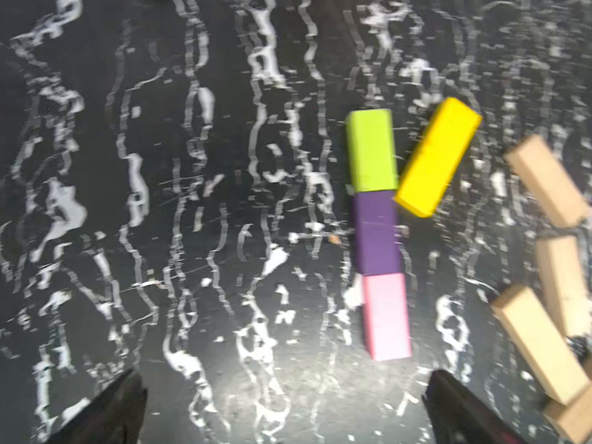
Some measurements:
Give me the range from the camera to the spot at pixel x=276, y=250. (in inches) 9.2 inches
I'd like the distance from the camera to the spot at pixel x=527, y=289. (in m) 0.241 meters
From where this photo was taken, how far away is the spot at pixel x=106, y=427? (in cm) 7.5 centimeters
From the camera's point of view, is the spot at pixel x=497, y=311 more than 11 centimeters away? yes
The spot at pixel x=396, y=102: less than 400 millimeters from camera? yes
